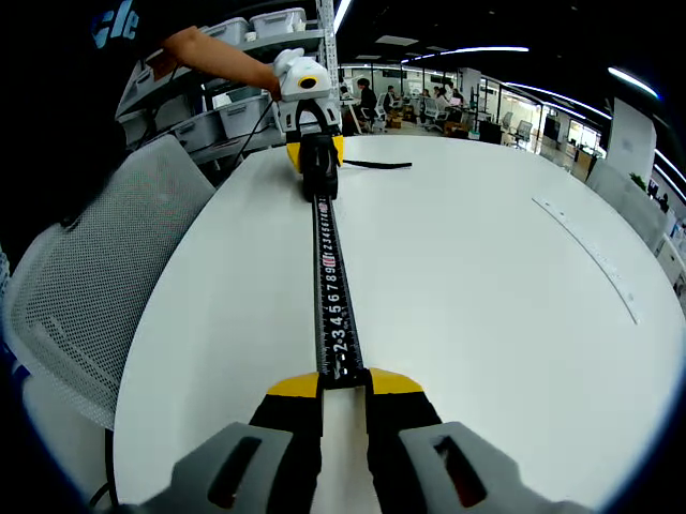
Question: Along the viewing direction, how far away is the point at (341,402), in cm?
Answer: 11.4

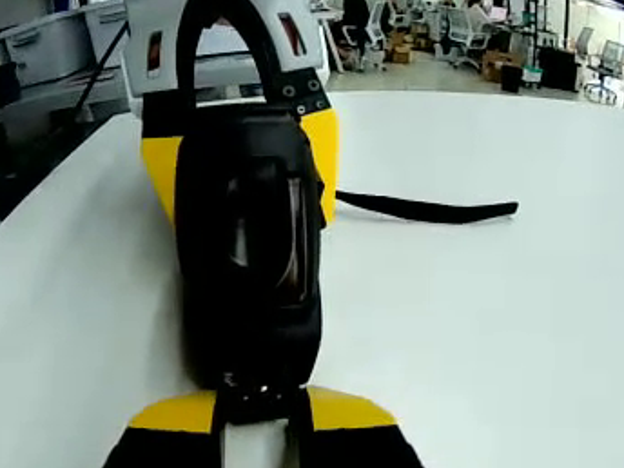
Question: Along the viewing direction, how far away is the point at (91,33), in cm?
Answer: 95.1

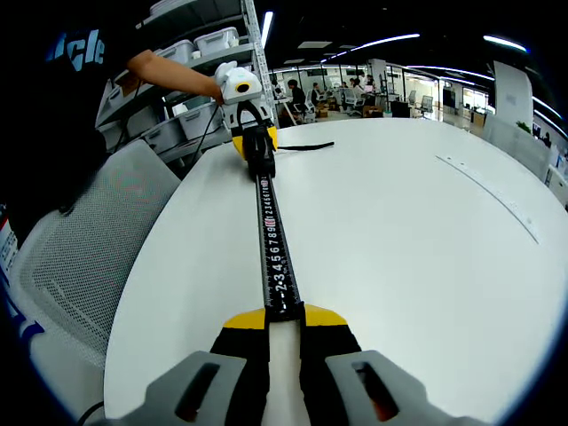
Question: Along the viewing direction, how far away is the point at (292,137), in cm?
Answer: 50.5

